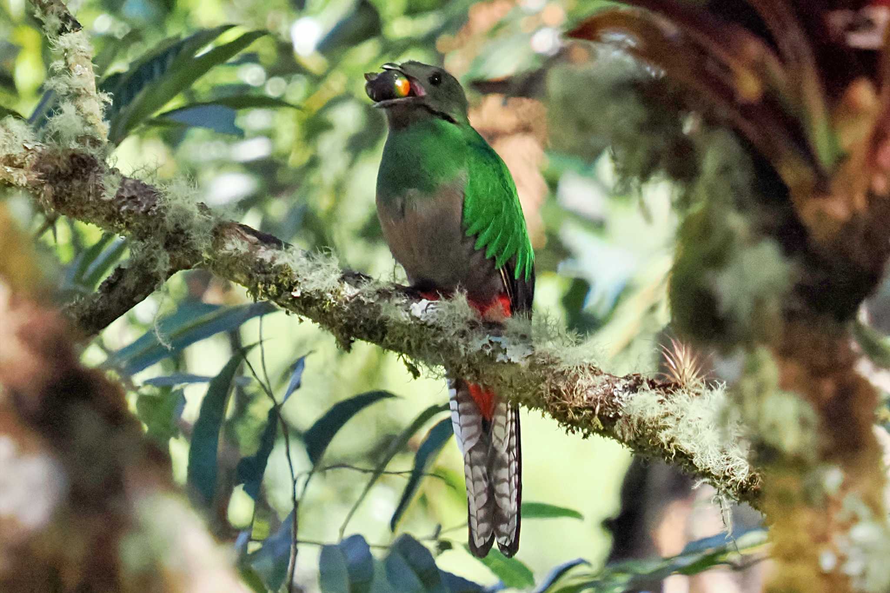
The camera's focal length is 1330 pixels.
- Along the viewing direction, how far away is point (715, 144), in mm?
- Close to 727 millimeters.
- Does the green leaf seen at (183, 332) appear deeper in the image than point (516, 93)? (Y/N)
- N
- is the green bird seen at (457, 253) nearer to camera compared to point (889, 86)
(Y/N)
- N
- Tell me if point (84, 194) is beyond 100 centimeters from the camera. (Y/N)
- N
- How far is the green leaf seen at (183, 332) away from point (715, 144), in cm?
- Looks like 43.6 centimeters.
